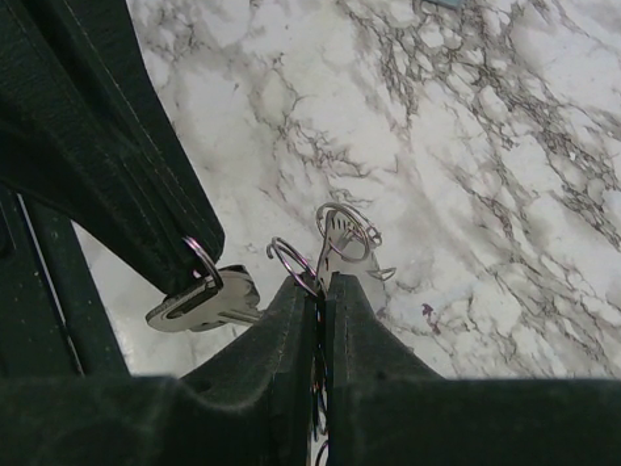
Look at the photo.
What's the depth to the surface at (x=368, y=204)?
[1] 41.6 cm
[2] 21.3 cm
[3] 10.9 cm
1
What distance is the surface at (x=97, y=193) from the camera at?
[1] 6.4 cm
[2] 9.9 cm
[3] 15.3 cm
2
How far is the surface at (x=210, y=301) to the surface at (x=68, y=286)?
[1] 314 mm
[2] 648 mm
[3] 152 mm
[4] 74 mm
1
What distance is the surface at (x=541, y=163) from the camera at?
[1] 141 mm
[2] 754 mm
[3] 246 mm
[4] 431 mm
4
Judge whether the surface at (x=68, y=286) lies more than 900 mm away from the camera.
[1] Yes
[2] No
2
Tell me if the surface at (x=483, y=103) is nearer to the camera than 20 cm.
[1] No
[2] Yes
1
